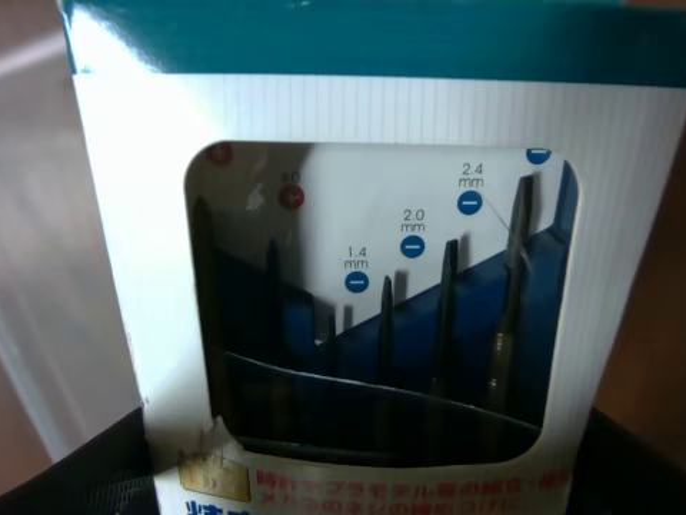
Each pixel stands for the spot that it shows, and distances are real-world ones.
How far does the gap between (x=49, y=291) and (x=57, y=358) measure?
0.045 metres

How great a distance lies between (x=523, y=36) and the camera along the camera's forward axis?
0.172 ft

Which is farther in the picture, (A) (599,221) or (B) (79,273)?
(B) (79,273)

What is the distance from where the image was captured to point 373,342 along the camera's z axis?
0.080 meters

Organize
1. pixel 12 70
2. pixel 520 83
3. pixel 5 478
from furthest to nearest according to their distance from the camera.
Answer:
pixel 5 478 > pixel 12 70 > pixel 520 83

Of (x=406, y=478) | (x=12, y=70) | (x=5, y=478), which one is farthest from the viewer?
(x=5, y=478)

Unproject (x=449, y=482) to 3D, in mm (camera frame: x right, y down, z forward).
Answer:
(17, 37, 75)

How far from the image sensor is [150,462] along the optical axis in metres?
0.076

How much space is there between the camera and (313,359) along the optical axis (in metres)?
0.080

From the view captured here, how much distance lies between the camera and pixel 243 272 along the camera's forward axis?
3.04 inches

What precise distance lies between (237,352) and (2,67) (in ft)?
0.896

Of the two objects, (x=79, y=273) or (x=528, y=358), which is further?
(x=79, y=273)

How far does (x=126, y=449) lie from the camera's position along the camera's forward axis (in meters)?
0.070

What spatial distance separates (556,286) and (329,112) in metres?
0.041

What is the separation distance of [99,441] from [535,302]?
6.9 centimetres

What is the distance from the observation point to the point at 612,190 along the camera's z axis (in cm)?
5.9

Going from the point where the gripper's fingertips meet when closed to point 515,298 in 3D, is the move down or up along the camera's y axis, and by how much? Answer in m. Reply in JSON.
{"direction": "up", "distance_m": 0.028}

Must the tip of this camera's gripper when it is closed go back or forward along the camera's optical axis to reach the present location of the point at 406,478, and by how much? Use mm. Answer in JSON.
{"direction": "back", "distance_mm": 20}

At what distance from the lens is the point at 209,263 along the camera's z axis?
7.1 cm

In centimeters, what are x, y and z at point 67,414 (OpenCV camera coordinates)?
(-18.1, 10.3, 30.9)

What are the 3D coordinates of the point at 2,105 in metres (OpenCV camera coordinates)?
(-0.190, -0.085, 0.261)

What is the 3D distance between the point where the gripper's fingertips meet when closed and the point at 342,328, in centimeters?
2.6

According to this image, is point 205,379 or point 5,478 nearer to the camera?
point 205,379

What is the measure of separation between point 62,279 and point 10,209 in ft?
0.162

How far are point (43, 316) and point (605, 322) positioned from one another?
0.320m

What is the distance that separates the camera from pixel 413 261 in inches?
3.11

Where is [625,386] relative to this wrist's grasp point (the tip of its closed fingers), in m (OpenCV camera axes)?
(0.178, 0.048, 0.194)
